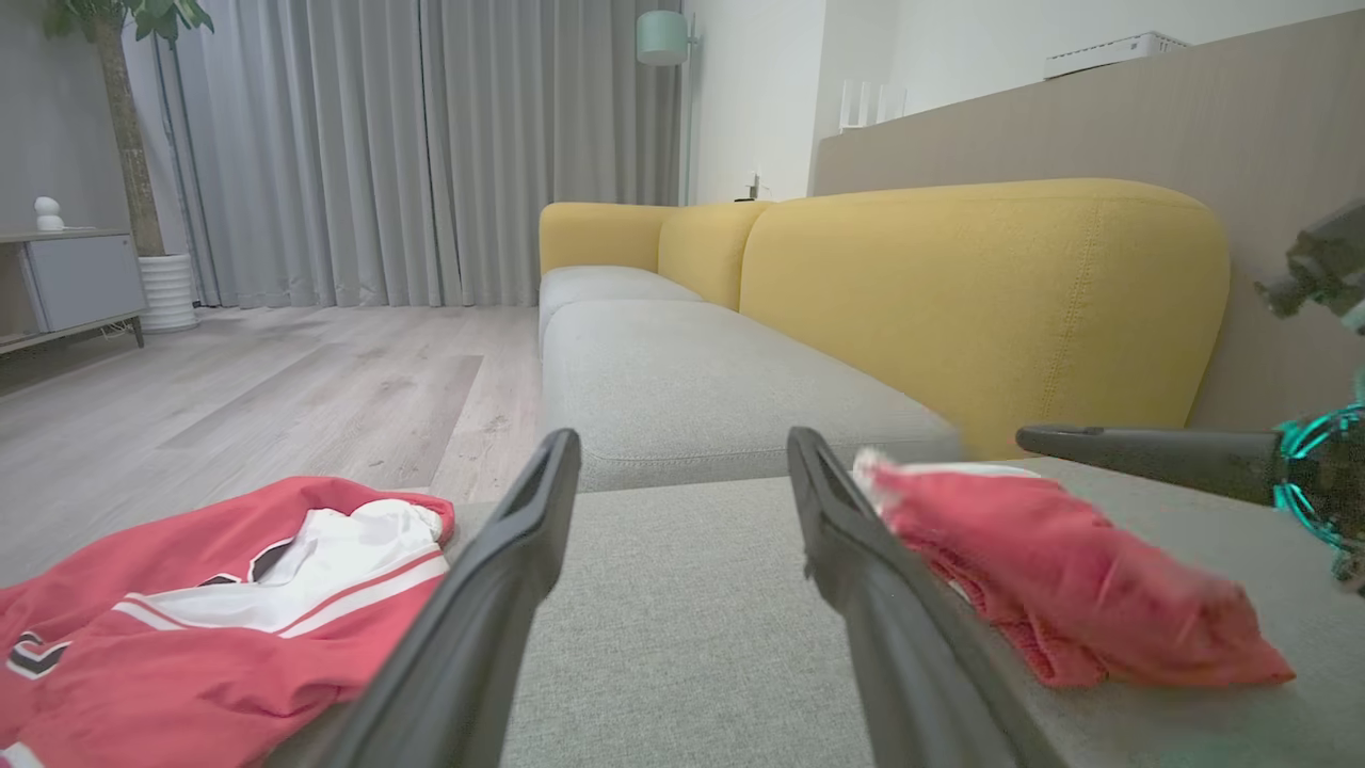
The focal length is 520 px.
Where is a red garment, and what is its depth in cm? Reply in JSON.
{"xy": [1092, 601], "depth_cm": 23.6}
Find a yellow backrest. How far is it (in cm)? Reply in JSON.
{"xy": [1021, 300], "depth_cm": 69.1}
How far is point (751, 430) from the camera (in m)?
0.655
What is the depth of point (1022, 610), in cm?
26.8
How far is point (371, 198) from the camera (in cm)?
319.1
